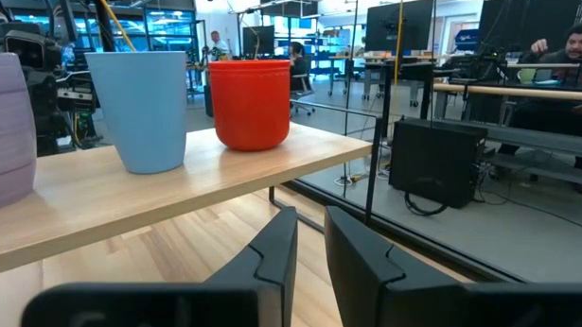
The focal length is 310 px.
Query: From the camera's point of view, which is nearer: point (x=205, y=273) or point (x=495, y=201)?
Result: The nearer one is point (x=205, y=273).
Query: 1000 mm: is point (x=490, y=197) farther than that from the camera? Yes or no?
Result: Yes
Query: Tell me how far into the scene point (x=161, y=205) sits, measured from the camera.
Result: It's 218 mm away.
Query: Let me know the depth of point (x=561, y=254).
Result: The camera is 1138 mm from point (x=561, y=254).
